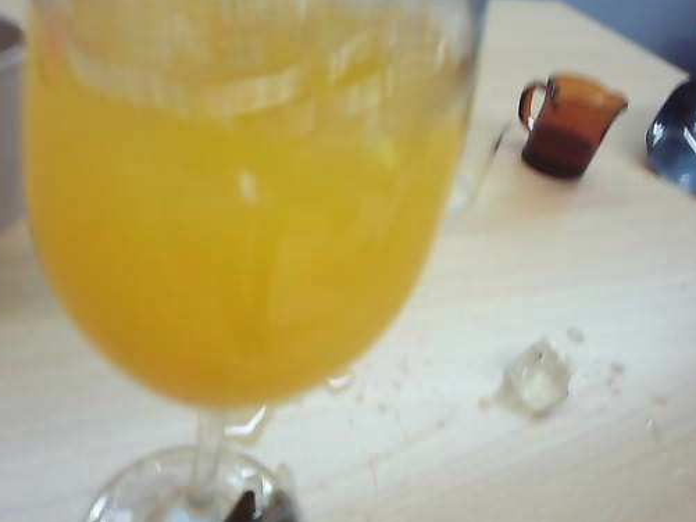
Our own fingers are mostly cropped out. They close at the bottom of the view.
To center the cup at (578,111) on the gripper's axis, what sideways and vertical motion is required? It's 18.8 cm right and 4.3 cm down in the gripper's frame.
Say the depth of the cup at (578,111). Close to 45.1 cm.
